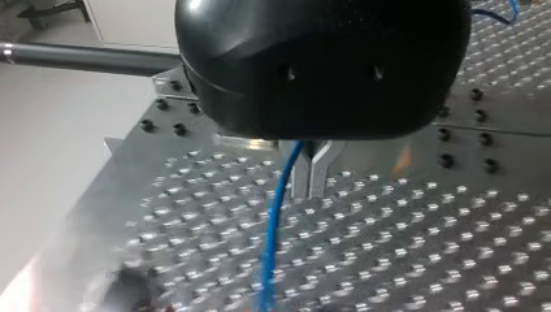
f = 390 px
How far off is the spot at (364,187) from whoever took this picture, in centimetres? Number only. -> 28.0
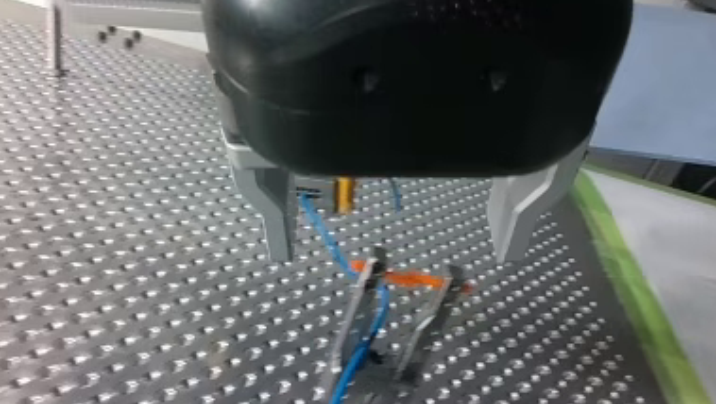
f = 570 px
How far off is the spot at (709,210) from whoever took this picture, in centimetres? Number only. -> 75.5
